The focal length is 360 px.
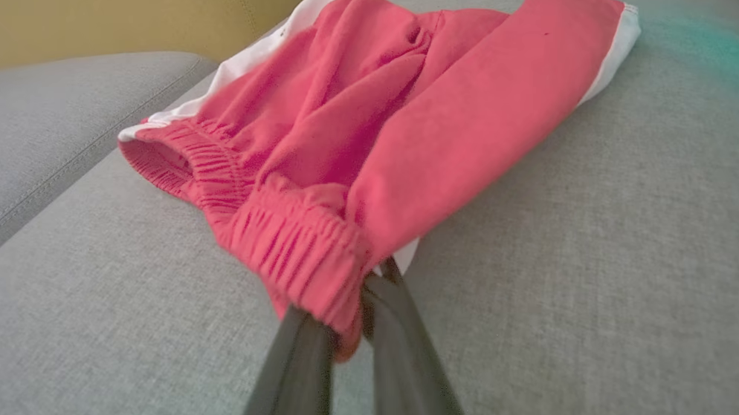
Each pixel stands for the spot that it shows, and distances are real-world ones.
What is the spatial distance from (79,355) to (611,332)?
0.657 ft

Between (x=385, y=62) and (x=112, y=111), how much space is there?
0.41m

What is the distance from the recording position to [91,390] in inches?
5.12

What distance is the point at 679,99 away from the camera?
0.19 metres

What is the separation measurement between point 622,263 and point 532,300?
3.7 centimetres

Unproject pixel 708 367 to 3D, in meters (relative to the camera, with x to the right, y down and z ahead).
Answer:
(0.100, 0.047, 0.107)

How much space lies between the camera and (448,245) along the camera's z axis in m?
0.14

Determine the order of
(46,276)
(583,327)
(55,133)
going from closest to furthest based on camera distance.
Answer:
1. (583,327)
2. (46,276)
3. (55,133)

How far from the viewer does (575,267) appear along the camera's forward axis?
0.13 metres

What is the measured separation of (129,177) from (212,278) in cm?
13.9

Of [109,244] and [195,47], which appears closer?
[109,244]

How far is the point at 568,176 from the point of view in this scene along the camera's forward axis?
16.1 cm

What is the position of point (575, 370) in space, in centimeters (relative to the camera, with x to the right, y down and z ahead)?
(6.1, 4.9, 10.9)

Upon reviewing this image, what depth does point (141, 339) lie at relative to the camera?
0.463ft

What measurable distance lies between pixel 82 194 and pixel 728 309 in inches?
13.63

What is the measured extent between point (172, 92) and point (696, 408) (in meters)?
0.57

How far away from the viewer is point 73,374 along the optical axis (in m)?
0.14

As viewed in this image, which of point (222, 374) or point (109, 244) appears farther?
point (109, 244)

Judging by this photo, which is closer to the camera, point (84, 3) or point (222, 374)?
point (222, 374)

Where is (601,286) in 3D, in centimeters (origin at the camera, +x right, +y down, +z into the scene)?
(7.8, 2.7, 12.5)

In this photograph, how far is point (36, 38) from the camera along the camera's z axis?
79.0cm

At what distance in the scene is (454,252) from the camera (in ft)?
0.47

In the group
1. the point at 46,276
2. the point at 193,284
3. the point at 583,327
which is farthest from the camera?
the point at 46,276
